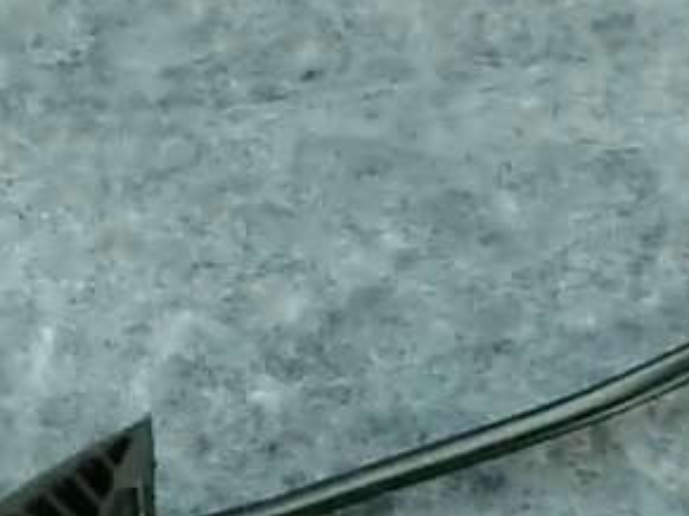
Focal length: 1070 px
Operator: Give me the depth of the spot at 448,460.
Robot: roughly 16.5 centimetres
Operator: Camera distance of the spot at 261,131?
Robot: roughly 18.5 centimetres
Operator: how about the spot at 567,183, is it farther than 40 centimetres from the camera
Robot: no
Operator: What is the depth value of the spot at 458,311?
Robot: roughly 17.4 centimetres
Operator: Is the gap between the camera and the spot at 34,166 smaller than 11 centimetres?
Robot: no
